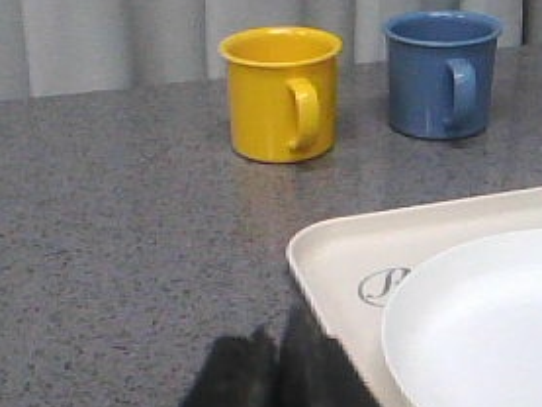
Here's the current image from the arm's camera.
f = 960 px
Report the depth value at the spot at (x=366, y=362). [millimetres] 407 mm.
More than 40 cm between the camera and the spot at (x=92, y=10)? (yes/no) Yes.
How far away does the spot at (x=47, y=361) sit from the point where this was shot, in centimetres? 42.2 cm.
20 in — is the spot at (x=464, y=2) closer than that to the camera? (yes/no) No.
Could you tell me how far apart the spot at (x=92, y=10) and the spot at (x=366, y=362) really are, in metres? 0.424 m.
